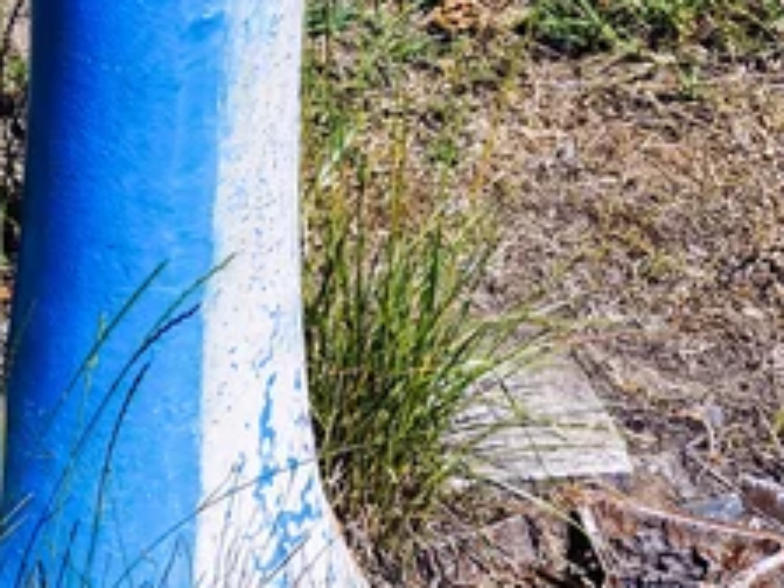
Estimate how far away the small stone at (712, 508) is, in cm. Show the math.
Opposite edges: (685, 508), (746, 508)
Physical size ≈ 6.3 cm
Size in pixels = 746 − 685 = 61 px
Focal length ≈ 2820 px
Depth = focal length × physical size / size in pixels = 2820 × 6.3 / 61 = 291.2 cm
